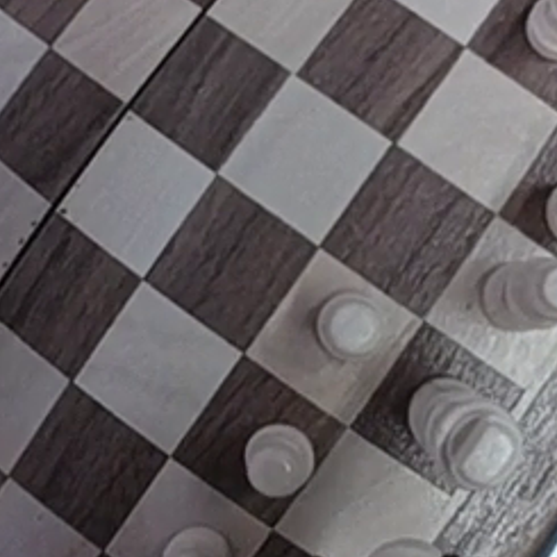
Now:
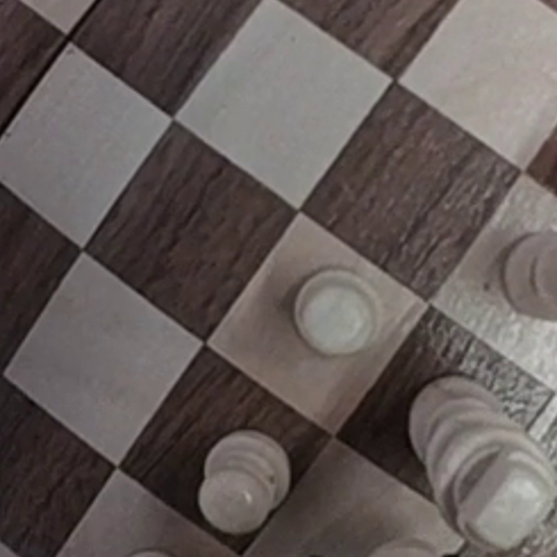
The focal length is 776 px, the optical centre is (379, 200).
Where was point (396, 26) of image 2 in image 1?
[395, 99]
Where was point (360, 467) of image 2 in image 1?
[369, 452]
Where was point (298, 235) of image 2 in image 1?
[319, 266]
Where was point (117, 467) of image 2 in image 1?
[170, 456]
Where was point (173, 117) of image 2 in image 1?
[217, 172]
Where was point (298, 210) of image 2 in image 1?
[319, 246]
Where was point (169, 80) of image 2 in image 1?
[213, 142]
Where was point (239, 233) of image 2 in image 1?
[272, 265]
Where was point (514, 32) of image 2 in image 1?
[489, 103]
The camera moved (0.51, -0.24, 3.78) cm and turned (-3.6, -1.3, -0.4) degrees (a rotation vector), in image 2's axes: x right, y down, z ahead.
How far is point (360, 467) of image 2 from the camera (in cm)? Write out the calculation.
In image 1: (369, 452)
Lens distortion: too large to triangulate
Estimated depth ~ 13.9 cm
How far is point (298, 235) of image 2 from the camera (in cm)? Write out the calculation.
In image 1: (319, 266)
Lens distortion: small
Corrected for the turn = (319, 266) rotated by (3.6, 1.3, 0.4) degrees = (337, 217)
Shift in x = 337 - 298 = 39 px
Pixels from centre = 337 - 379 = -42 px
Depth = (focal length * move right - pixels from centre * move ahead) / shift = (776 * 0.51 - (-42) * 3.78) / 39 = (395.76 - (-158.76)) / 39 = 554.52 / 39 = 14.2 cm
